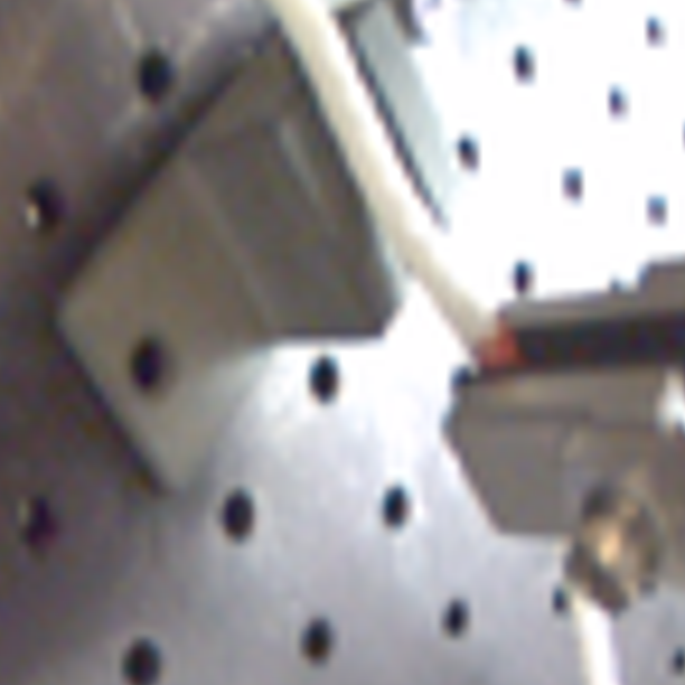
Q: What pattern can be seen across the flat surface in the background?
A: Rows of dark round holes
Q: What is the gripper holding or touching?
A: It's not clear; a pale strip meets the reddish tip of a dark bar
Q: pixel (70, 89) or pixel (314, 408) nearer to camera
A: pixel (70, 89)
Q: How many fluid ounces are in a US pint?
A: There are 16 US fluid ounces in a US pint.
Q: Estimate the camera's range to the point @ (229, 248). Measure in millimeters. Number only.
A: 148
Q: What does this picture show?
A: A blurry close-up of a metal surface dotted with holes, with an angular grey bracket-like part, a pale cable-like strip and a dark bar with a reddish tip.
